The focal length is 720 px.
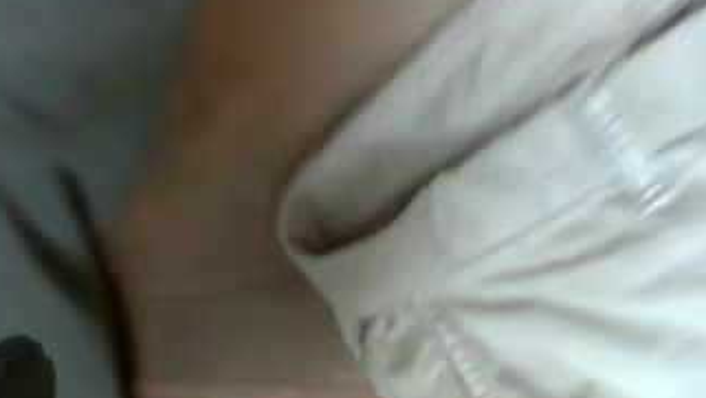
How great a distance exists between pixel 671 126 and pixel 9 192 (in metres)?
0.252

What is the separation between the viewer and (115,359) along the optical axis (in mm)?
291

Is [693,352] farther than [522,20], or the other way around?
[693,352]

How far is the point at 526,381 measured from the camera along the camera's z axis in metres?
0.310

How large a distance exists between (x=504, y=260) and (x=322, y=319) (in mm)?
80

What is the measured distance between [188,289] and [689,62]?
0.223 meters

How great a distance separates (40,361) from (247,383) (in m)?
0.225

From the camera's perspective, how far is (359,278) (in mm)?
302

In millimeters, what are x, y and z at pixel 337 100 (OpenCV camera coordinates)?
(-6, -39, 282)

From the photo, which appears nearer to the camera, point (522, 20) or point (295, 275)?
point (522, 20)

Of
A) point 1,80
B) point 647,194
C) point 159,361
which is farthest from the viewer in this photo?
point 159,361

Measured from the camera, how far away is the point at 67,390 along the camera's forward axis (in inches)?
11.21

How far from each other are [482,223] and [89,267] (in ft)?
0.508

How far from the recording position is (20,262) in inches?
10.62

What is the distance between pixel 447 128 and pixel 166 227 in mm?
122

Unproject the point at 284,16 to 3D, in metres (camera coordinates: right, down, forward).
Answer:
(-0.026, -0.071, 0.274)

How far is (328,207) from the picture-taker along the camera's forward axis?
0.965 feet

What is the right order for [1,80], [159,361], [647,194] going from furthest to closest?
[159,361] → [647,194] → [1,80]

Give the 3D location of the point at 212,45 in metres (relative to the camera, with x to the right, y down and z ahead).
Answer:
(-0.055, -0.060, 0.279)

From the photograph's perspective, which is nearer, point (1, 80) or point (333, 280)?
point (1, 80)

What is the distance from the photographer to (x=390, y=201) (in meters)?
0.292

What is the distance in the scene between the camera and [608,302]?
0.978ft

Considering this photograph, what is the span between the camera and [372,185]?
0.291 m
